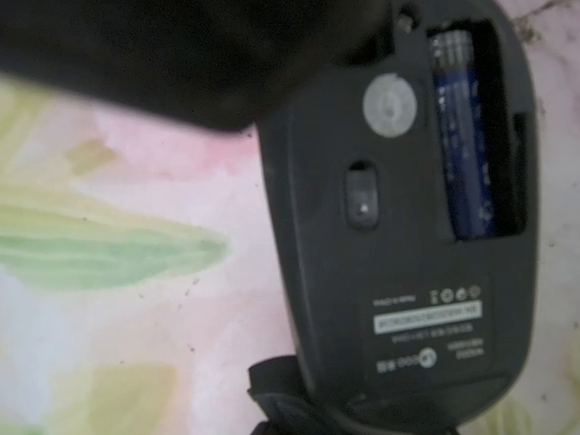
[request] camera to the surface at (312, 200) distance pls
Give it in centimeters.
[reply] 6.4
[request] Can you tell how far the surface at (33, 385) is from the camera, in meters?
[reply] 0.112
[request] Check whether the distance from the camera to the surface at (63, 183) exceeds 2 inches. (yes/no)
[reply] Yes
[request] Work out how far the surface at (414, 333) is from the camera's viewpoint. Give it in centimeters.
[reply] 6.4
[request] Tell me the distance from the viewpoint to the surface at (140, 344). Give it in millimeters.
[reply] 106
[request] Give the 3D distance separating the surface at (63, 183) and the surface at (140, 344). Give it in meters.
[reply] 0.049
